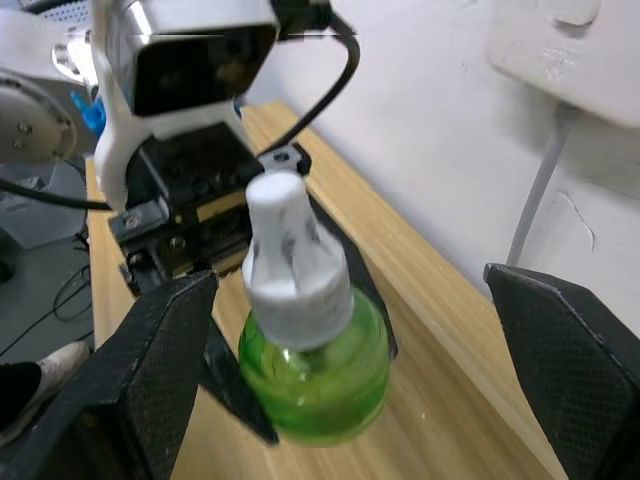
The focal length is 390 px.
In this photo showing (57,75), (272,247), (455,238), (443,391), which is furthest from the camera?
(455,238)

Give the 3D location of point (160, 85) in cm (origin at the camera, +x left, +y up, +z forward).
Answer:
(4.5, 4.3, 10.9)

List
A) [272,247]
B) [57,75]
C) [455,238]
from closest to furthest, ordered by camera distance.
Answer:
[272,247] → [57,75] → [455,238]

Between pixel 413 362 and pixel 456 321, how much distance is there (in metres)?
0.05

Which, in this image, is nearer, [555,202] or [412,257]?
[555,202]

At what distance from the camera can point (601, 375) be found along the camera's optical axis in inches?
2.45

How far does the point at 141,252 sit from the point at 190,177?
0.03 meters

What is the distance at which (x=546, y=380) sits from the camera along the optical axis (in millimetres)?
75

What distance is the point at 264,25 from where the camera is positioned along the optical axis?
108 mm

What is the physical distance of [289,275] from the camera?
99 mm

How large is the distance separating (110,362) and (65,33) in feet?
0.69

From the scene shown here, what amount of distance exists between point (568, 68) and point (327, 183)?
0.28 meters

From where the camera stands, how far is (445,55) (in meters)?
0.30

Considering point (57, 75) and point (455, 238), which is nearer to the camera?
point (57, 75)

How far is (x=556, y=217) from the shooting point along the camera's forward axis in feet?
0.84

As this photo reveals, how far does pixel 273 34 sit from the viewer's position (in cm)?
11.2

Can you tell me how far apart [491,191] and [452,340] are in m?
0.12

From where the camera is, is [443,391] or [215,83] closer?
[215,83]

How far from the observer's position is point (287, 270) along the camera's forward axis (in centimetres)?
9.9

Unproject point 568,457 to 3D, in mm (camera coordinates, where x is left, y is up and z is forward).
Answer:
(-44, -39, 68)

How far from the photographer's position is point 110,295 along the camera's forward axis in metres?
0.35

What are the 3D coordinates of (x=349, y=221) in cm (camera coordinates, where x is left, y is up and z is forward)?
(-2.9, 1.6, 39.2)

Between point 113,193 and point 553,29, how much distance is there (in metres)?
0.21
